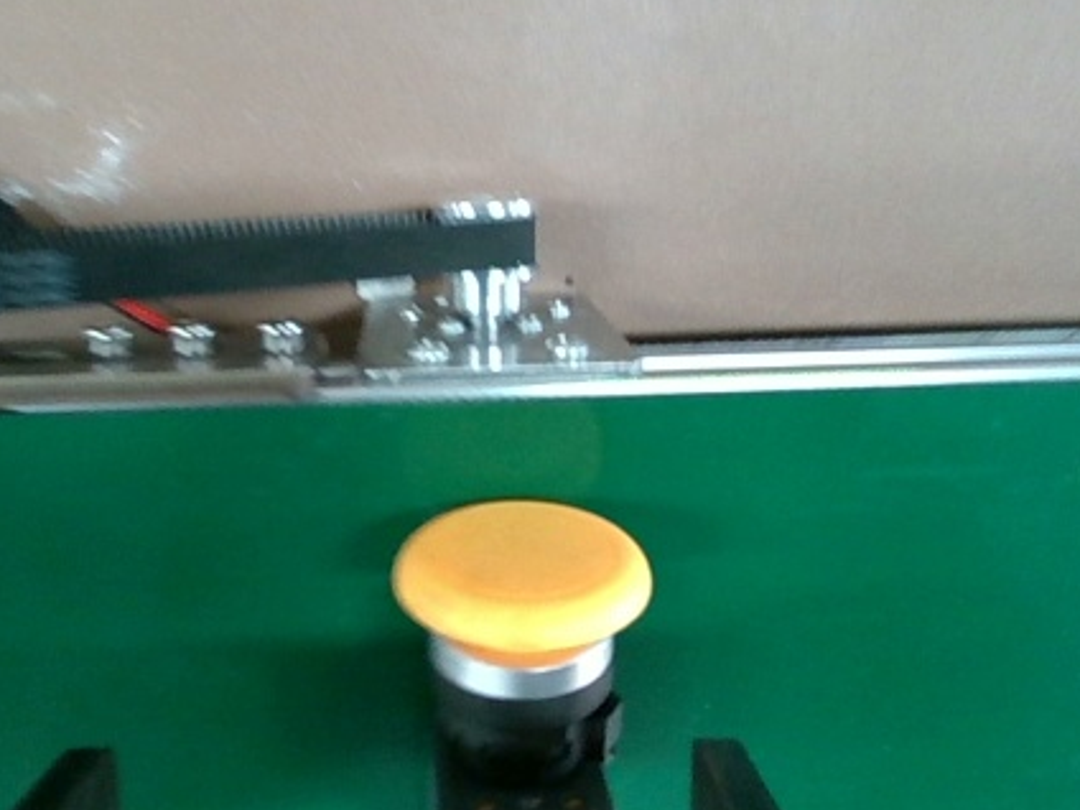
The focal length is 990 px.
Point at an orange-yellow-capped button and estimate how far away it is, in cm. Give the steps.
Location: (528, 584)
Opposite edges: (393, 582), (650, 582)
Span in the image = 650 - 393 = 257 px
Actual span ≈ 4.3 cm
Distance from the camera = focal length × actual span / span in the image = 990 × 4.3 / 257 = 16.6 cm
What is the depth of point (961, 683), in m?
0.189
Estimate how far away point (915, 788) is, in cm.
19.5
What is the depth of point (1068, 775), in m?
0.197
